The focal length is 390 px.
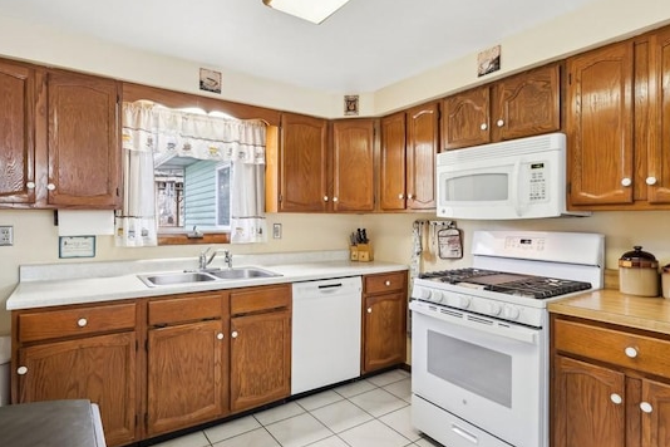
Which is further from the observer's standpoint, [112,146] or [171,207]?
[171,207]

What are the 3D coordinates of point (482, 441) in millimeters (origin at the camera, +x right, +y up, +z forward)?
(749, -1107, 1974)

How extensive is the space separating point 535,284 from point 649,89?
106 centimetres

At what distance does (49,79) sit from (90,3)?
561 millimetres

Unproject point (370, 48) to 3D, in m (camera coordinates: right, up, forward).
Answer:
(0.22, 1.09, 2.42)

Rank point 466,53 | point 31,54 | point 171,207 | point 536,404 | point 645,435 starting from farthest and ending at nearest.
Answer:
1. point 171,207
2. point 466,53
3. point 31,54
4. point 536,404
5. point 645,435

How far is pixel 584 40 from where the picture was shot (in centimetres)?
195

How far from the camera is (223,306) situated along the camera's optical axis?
2.40 m

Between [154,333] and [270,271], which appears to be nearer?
[154,333]

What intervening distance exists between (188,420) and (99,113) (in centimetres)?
190

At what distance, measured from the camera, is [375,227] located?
3753mm

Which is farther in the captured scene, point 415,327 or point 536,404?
point 415,327

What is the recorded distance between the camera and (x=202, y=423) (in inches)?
93.2

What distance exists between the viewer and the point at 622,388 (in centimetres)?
156

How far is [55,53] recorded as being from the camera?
2.16 meters

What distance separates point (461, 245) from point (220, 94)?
2.08 m

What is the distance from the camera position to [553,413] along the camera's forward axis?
179 cm

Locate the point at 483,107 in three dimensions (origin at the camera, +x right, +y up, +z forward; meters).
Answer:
(0.95, 0.74, 2.48)

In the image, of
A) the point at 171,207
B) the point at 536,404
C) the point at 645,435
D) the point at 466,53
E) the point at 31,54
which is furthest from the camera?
the point at 171,207

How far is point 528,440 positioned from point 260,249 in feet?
7.35

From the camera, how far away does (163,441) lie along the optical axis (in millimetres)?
2246

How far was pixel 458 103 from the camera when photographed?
2.64 m

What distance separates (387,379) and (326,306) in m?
0.87
